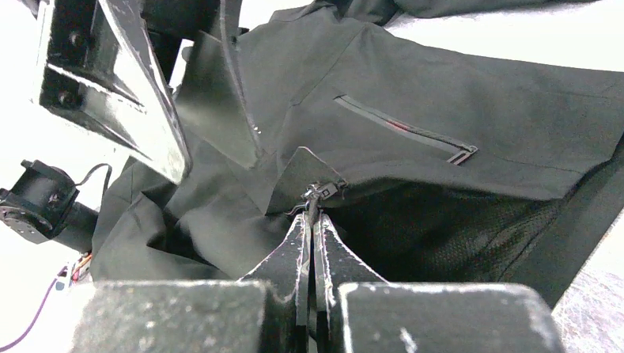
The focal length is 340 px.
Between the chest pocket zipper at (x=406, y=132) and pixel (x=179, y=203), what's the distance in m? Round it.
0.30 m or so.
